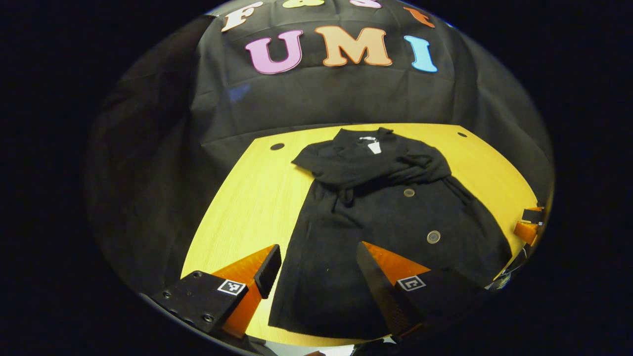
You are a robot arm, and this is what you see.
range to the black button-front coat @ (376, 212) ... 24 centimetres
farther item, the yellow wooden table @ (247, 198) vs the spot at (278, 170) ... the spot at (278, 170)
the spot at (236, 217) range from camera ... 28 centimetres
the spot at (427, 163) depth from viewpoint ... 27 centimetres
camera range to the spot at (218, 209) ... 30 centimetres
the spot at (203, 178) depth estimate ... 71 centimetres
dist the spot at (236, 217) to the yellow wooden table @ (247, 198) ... 6 centimetres
